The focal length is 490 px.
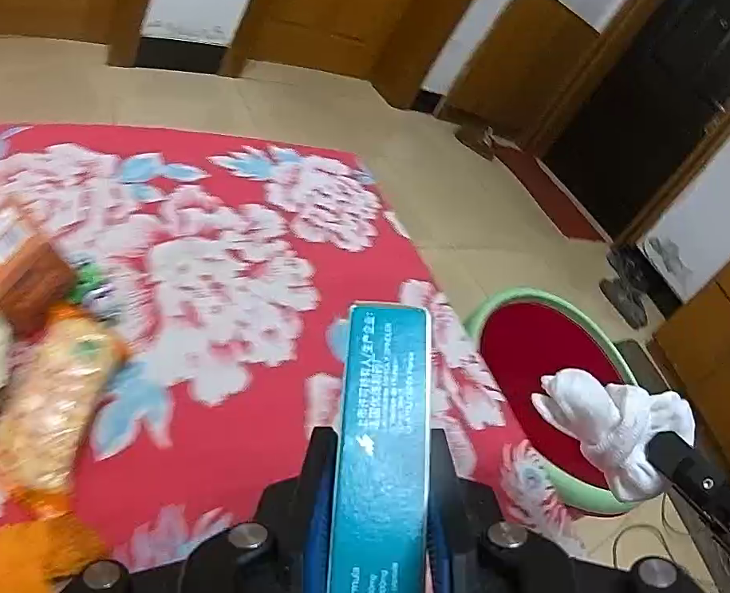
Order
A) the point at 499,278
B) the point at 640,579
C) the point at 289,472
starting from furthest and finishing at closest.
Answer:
the point at 499,278
the point at 289,472
the point at 640,579

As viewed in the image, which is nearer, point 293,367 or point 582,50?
point 293,367

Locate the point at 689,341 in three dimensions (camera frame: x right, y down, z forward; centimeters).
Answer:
(125.2, 16.2, 159.2)

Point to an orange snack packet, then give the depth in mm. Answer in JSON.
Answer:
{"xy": [56, 412], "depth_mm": 182}

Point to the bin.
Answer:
(549, 364)

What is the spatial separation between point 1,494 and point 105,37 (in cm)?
195.7

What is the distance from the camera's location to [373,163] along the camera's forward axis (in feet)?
5.801

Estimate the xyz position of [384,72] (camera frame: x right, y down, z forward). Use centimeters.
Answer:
(8.8, -113.4, 229.8)

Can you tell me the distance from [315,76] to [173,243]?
2066 millimetres

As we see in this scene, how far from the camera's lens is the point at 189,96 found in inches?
60.83

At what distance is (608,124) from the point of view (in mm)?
2471

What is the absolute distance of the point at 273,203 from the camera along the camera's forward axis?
0.390m

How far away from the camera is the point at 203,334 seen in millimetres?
275

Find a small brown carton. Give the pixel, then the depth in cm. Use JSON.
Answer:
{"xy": [13, 260], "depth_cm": 18.4}

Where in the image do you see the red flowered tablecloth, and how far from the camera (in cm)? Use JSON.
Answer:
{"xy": [230, 266], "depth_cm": 32.1}

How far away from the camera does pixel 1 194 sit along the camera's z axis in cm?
26.8

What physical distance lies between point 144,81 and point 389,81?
4.061ft

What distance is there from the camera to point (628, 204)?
7.859ft

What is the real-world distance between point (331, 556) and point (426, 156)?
6.736 ft

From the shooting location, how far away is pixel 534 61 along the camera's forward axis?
2316 mm
